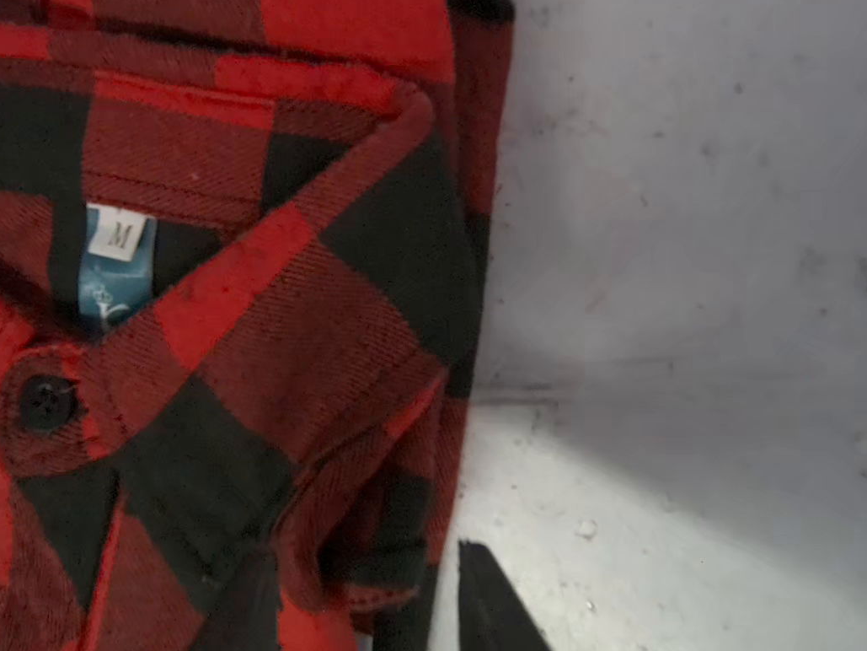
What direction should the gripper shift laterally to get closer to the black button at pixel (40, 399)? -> left
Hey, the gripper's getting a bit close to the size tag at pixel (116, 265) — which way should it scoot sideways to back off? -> right
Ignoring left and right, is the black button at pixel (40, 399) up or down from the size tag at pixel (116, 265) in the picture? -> down
